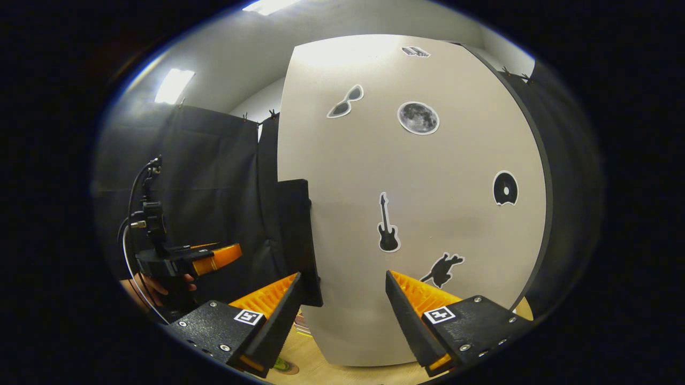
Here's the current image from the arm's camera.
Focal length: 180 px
So how far away from us is the spot at pixel <260, 115> in this picture? Tell me briefly. -> Looks like 1.4 metres.
In this picture, how far from the camera is the spot at pixel <258, 101>? Tell me briefly. -> 1.4 metres, roughly.
Camera-to-spot at pixel <255, 98> range? Answer in a sentence. -> I'd estimate 1.4 metres.
